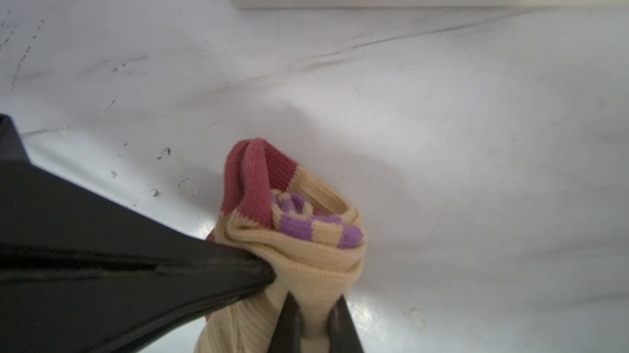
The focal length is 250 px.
The planar move that aligns the end effector with the socks @ (293, 245) is 0.2 inches left and 1.1 inches up.
The camera is separated from the socks @ (293, 245) by 3.2 inches.
